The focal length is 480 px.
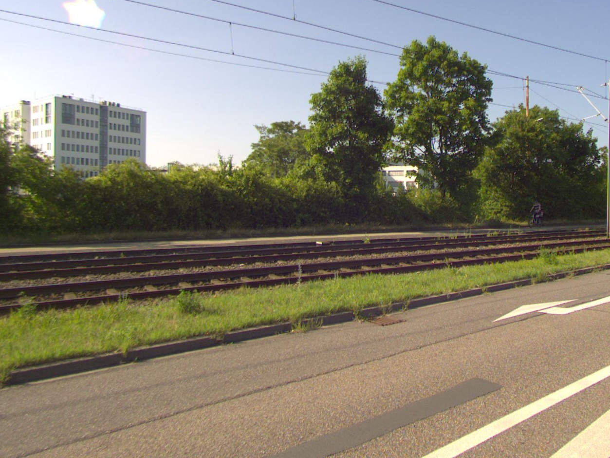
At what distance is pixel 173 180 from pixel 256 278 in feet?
40.0

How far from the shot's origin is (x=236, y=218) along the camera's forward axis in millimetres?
23099

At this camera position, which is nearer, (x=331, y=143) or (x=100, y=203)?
(x=100, y=203)

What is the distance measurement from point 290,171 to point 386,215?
20.3ft

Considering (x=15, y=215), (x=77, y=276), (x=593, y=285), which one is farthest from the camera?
(x=15, y=215)

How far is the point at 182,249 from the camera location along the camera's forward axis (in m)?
14.9

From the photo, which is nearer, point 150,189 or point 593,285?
point 593,285

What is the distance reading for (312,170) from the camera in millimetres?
27481

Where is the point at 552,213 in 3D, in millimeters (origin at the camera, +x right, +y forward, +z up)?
(19753, 37120, 1173)

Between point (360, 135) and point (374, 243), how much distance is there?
31.3ft

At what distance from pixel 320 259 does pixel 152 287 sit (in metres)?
5.01

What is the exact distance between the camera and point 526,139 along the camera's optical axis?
35.0 metres

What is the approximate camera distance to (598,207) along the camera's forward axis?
41192 mm

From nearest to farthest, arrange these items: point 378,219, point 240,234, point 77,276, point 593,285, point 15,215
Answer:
point 593,285 → point 77,276 → point 15,215 → point 240,234 → point 378,219

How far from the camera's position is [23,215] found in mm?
19244

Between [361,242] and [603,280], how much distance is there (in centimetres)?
985

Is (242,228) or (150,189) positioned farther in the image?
(242,228)

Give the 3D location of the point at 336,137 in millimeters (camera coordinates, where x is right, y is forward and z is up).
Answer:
(1695, 25323, 4668)

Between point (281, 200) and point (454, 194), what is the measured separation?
13378 mm

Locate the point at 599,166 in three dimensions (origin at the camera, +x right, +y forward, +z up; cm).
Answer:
(2598, 4053, 524)

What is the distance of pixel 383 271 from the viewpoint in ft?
36.3

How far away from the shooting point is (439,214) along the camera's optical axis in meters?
30.2

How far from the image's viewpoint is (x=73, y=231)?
19.5 meters
